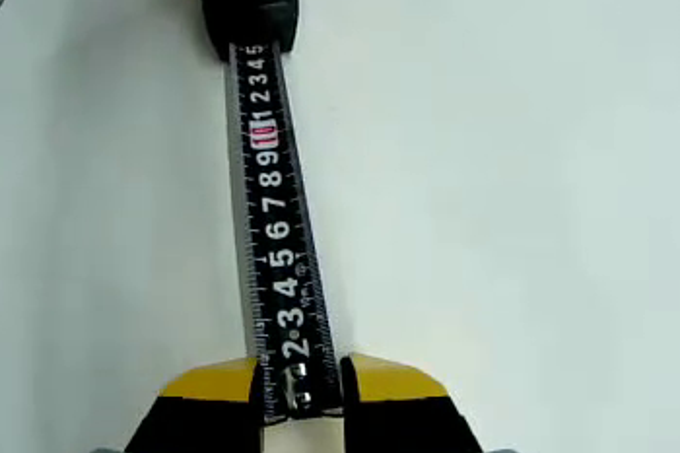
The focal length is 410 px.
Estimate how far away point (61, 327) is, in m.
0.133
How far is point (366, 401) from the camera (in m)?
0.082
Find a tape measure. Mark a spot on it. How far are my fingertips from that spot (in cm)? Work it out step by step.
Where the fingertips would meet: pixel (301, 356), depth ≈ 12.5 cm
Tape measure: pixel (282, 286), depth ≈ 12.5 cm
Ahead = object depth - fingertip depth = 12.5 - 12.5 = 0.0 cm
Right of the fingertips ≈ -0.6 cm
Down from the fingertips ≈ -2.5 cm
Distance = √(ahead² + right² + down²) = √(0.0² + (-0.6)² + (-2.5)²) = 2.6 cm
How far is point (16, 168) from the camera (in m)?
0.173
